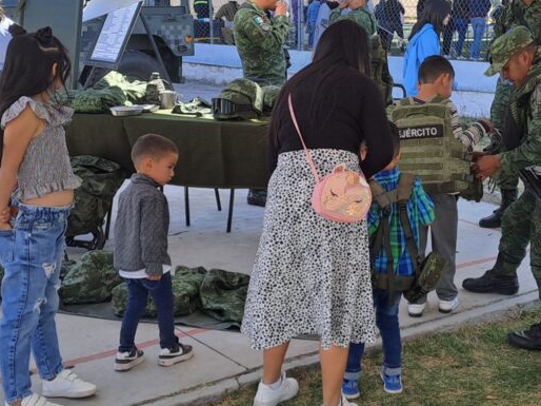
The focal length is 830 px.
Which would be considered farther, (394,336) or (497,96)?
(497,96)

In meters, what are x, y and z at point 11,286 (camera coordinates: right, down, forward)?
(-0.99, 0.31, 3.38)

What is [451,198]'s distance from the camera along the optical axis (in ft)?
14.9

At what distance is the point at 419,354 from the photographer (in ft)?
14.1

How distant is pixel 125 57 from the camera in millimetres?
10686

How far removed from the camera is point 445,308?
184 inches

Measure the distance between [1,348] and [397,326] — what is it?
1.64 m

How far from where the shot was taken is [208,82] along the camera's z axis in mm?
19130

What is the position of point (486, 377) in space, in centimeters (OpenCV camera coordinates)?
(106, 85, 404)

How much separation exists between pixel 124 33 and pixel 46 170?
173 inches

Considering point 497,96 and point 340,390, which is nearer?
point 340,390

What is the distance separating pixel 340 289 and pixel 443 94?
144 centimetres

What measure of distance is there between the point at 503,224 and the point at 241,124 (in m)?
1.75

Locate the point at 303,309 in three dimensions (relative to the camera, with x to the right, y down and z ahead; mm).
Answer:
(138, 425, 3390)

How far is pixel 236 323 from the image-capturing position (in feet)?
15.0

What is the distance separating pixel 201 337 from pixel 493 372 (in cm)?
150

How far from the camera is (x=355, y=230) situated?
3276mm

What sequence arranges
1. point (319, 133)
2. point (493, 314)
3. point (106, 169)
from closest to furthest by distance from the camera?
point (319, 133), point (493, 314), point (106, 169)

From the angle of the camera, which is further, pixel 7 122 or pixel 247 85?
pixel 247 85

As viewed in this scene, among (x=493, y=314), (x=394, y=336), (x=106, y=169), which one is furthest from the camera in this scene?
(x=106, y=169)

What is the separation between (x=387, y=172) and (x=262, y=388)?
3.55 feet

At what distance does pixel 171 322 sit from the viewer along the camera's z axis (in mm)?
4036

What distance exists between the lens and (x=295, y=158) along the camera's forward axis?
321cm
